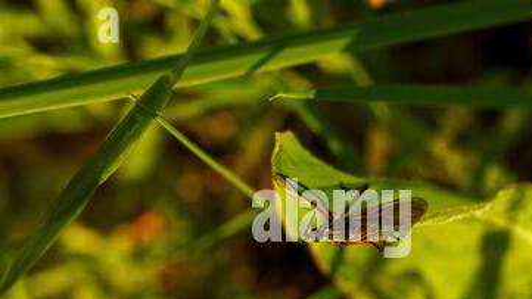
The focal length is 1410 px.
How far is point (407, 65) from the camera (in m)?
0.166
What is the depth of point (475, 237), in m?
0.135
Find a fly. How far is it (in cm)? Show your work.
Position in the image: (360, 220)
Opposite edges: (277, 180), (413, 224)
Apparent size = sqrt((413 - 277)^2 + (224 - 180)^2) = 143 px
Actual size: about 1.1 cm
Depth = focal length * actual size / apparent size = 1410 * 1.1 / 143 = 10.8 cm
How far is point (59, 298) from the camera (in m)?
0.163
